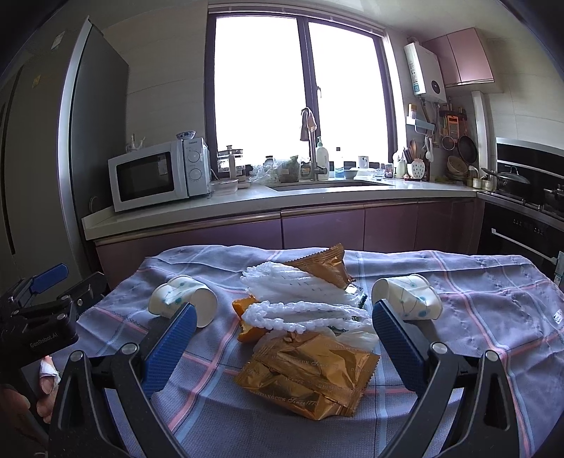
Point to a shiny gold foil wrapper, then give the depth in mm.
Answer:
(310, 377), 149 mm

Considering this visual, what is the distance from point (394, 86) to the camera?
4.107 feet

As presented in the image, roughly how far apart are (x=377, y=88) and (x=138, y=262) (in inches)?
78.06

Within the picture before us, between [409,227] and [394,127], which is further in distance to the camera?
[394,127]

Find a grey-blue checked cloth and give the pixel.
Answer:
(475,306)

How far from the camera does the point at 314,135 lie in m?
1.117

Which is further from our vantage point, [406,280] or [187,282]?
[187,282]

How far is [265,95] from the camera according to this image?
1.161m

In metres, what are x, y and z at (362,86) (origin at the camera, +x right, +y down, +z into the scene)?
(0.631, -1.242, 1.288)

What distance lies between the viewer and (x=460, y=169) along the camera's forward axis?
4.427 ft

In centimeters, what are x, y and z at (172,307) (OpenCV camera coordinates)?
(-13.8, 7.9, 23.7)

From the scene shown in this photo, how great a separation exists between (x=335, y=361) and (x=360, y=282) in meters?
0.199

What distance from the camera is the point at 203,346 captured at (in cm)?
22.2

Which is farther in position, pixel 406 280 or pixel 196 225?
pixel 196 225

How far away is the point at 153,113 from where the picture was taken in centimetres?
91.6

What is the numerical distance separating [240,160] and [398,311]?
1058mm

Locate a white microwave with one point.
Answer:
[158, 174]

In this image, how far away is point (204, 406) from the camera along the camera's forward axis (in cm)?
14.7

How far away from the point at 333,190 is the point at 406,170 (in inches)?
41.67

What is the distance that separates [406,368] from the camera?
0.220 feet
